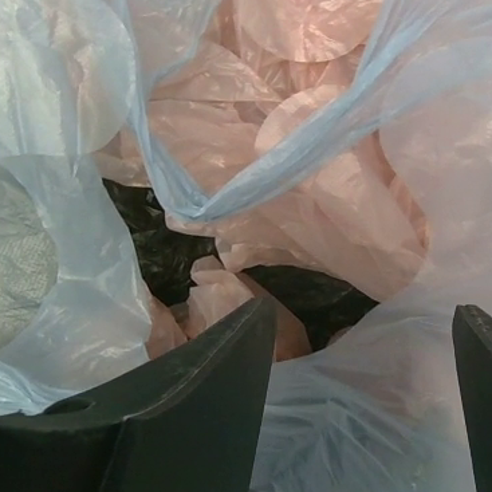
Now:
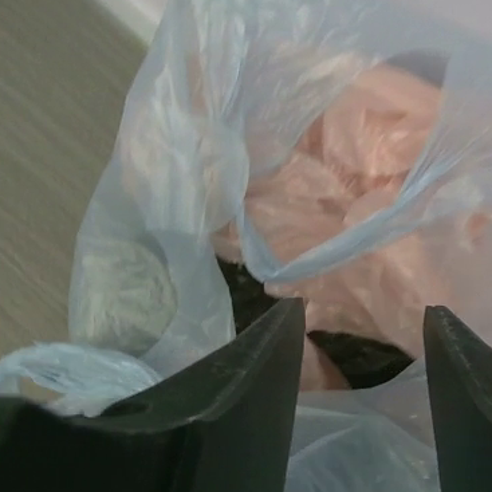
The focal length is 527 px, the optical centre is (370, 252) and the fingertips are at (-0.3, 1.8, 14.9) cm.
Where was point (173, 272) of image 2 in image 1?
[43, 213]
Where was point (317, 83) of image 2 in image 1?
out of view
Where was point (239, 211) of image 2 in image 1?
[139, 125]
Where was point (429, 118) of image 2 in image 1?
out of view
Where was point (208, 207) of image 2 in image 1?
[84, 116]
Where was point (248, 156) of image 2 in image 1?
[135, 43]
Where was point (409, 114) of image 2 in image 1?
out of view
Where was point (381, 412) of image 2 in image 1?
[348, 382]
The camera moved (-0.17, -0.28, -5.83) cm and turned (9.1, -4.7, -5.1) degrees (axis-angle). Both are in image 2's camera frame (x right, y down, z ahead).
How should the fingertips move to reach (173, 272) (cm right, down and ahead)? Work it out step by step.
In image 1: (43, 213)
Lens distortion: small
With the camera's turn undone = (43, 213) rotated by (-9.1, 4.7, 5.1) degrees = (102, 271)
Shift in x = 102 - 173 = -71 px
Pixels from centre = 102 - 370 = -268 px
Depth = (focal length · move right - pixels from centre · move ahead) / shift = (527 · (-0.17) - (-268) · (-5.83)) / (-71) = (-89.59 - 1562.44) / (-71) = -1652.03 / (-71) = 23.3 cm
Right of the camera = (x - centre x) · depth / focal length = (173 - 370) · 23.3 / 527 = -8.7 cm
Down from the camera = (y - centre y) · depth / focal length = (272 - 252) · 23.3 / 527 = 0.9 cm
Offset = (right, down, depth) - fingertips = (-8.7, 0.9, 23.3) - (-0.3, 1.8, 14.9) = (-8.4, -0.9, 8.4) cm
Would closing now pinch that exact spot? no
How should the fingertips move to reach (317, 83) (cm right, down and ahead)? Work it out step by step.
In image 1: out of view, so can't triangulate
Estimated depth ≈ 28.5 cm
Right of the camera = (x - centre x) · depth / focal length = (317 - 370) · 28.5 / 527 = -2.9 cm
Down from the camera = (y - centre y) · depth / focal length = (83 - 252) · 28.5 / 527 = -9.1 cm
Offset = (right, down, depth) - fingertips = (-2.9, -9.1, 28.5) - (-0.3, 1.8, 14.9) = (-2.6, -10.9, 13.6) cm
Would closing now pinch that exact spot? no
